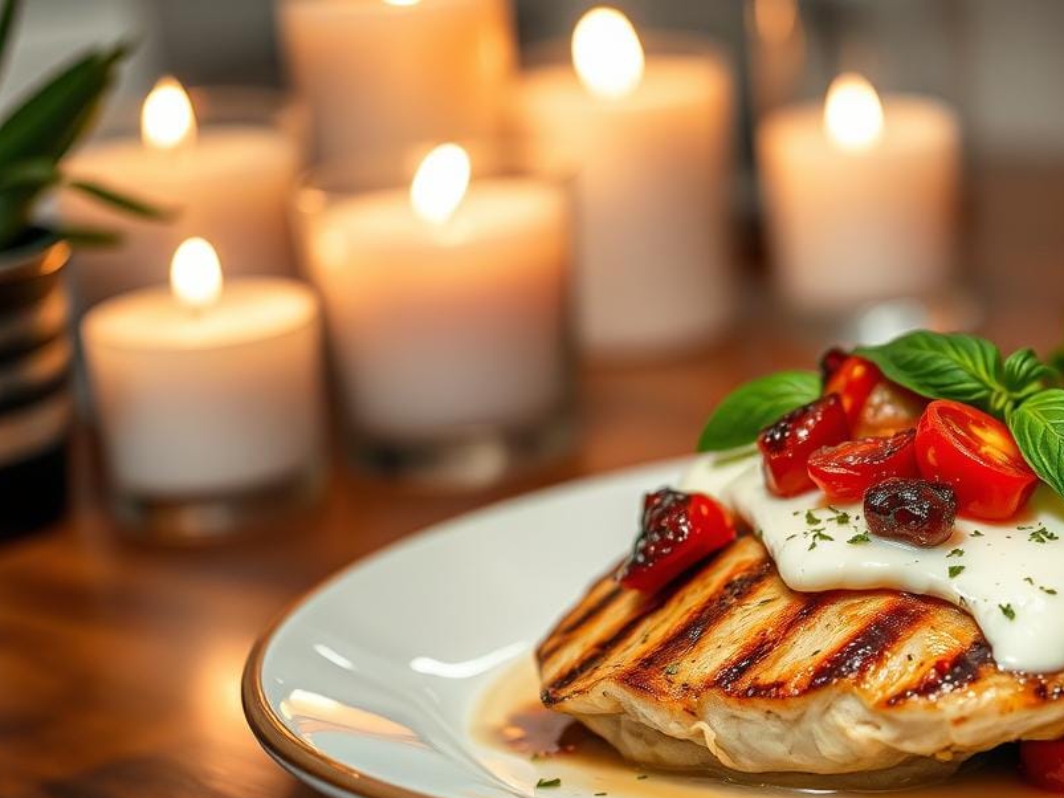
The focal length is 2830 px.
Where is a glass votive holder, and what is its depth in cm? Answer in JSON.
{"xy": [445, 313], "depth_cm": 81.2}
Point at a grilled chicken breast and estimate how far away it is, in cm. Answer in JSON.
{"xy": [834, 670], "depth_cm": 51.7}
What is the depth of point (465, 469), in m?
0.82
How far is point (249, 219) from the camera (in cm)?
87.2
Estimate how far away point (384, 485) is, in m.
0.82
